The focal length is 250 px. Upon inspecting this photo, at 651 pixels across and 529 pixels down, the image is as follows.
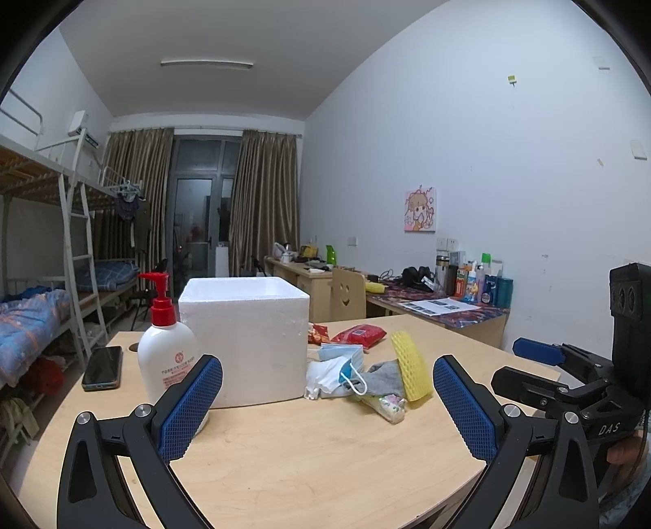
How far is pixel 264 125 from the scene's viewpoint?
11.244ft

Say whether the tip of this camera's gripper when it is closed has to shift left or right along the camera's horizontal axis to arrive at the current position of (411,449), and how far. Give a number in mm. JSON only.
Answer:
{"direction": "right", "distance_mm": 104}

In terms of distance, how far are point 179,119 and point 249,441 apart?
14.438 feet

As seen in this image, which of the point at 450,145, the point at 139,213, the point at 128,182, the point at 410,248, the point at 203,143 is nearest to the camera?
the point at 450,145

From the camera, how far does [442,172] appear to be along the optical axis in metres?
1.378

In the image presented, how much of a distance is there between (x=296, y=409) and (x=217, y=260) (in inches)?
144.90

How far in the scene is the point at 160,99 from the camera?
2.315 meters

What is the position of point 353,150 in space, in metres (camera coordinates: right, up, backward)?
(0.271, 1.379, -2.352)

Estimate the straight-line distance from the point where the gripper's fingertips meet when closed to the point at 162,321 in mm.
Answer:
185

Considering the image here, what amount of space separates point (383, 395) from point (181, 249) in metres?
3.896

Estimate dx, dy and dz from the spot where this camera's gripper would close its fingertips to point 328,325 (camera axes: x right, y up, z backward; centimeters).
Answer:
(0.5, -8.8, -59.4)

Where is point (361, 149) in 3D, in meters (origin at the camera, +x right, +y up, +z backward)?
(0.335, 1.328, -2.224)

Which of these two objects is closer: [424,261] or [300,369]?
[300,369]

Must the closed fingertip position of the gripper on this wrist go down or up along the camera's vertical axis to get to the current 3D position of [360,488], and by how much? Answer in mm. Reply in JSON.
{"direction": "down", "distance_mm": 173}

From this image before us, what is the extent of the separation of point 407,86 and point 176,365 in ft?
7.516

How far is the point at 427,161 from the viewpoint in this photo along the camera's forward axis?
4.884ft

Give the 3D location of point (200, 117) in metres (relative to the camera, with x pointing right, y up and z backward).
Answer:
(-2.018, 2.632, -2.963)

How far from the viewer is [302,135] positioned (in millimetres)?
3716

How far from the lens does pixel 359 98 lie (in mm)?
2158

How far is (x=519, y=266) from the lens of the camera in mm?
971

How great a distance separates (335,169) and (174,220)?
2518 mm

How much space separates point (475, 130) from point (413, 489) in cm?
164.1

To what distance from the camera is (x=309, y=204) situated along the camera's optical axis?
3458 mm

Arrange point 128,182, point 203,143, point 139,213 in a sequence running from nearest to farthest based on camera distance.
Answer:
point 128,182 → point 139,213 → point 203,143

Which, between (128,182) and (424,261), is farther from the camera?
(128,182)

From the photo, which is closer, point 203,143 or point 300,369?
point 300,369

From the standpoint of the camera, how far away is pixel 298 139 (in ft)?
12.188
